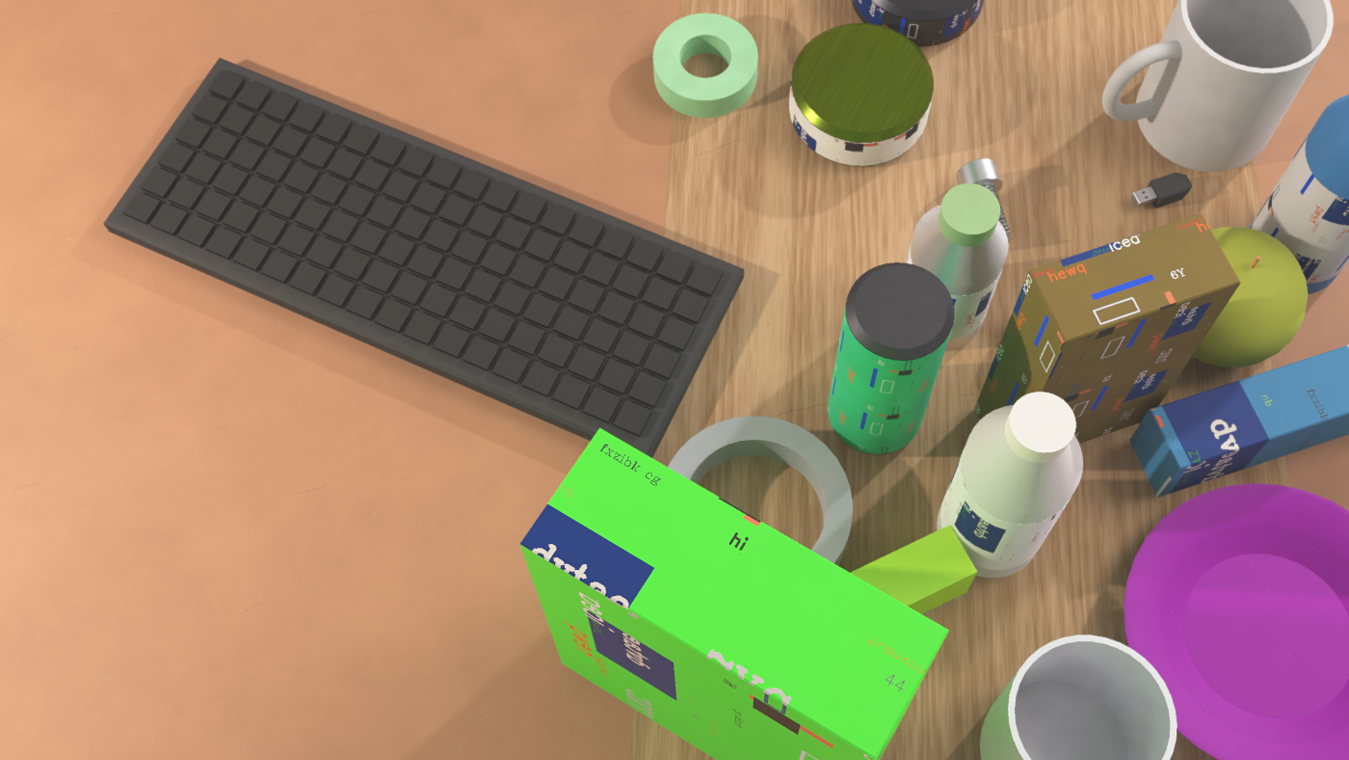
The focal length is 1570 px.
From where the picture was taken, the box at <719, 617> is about 629 millimetres away.
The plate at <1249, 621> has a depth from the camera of 828 millimetres.
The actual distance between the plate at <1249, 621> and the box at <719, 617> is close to 349 millimetres.
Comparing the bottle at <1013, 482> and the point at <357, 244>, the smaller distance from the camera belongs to the bottle at <1013, 482>.
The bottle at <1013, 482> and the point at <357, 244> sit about 408 millimetres from each other.
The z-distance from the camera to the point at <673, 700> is 739 millimetres.
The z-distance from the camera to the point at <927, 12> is 954 millimetres.
